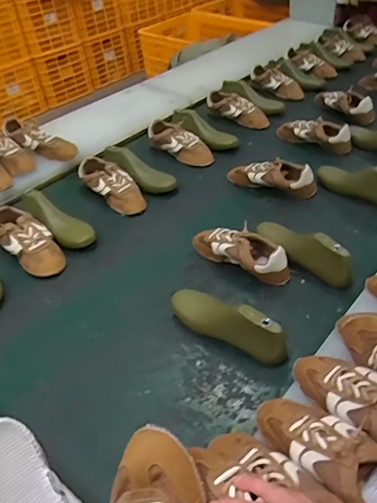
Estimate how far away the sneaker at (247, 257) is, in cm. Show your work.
Edge pixels: (193, 237), (290, 277)
Real span across the view: about 21.0 cm
Span in pixels = sqrt((290 - 193)^2 + (277 - 237)^2) = 105 px
Focal length: about 460 px
Distance from the camera = focal length * real span / span in pixels = 460 * 21.0 / 105 = 92.0 cm
